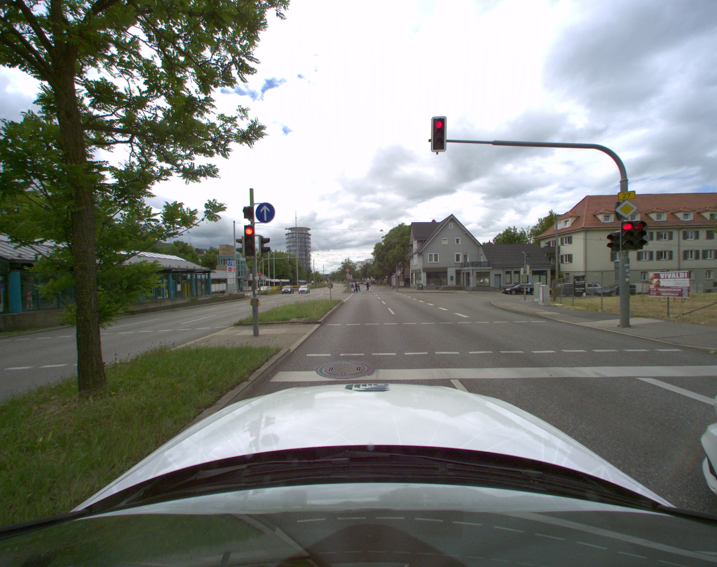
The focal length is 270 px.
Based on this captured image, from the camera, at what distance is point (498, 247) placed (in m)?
42.2

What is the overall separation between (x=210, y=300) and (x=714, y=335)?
101 ft

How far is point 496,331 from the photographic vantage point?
815cm

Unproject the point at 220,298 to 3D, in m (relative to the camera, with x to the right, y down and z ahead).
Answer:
(-14.94, 1.73, 27.97)

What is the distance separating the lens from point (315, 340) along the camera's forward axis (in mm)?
7224

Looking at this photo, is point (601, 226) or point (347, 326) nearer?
point (347, 326)

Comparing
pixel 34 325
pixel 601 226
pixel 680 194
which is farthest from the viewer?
pixel 680 194

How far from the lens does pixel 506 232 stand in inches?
1996

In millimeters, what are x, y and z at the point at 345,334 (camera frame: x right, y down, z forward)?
(-558, 1572, 8094)

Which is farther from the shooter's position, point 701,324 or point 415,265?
point 415,265

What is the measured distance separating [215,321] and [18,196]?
9.91 m

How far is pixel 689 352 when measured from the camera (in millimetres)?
5611

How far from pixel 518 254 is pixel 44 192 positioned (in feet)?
154

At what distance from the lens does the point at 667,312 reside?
915 cm

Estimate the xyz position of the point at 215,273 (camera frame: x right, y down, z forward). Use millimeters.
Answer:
(-30820, -1656, 56026)

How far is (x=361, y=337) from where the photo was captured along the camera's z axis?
7.63 meters

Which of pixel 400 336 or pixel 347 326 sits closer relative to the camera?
pixel 400 336

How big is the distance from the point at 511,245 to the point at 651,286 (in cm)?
3589

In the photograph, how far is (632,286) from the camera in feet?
33.9

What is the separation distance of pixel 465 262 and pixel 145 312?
39128mm

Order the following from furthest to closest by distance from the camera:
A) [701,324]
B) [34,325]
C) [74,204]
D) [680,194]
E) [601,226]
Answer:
[680,194] → [601,226] → [34,325] → [701,324] → [74,204]

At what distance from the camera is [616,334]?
25.1ft

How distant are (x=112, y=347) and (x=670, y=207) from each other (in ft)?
216
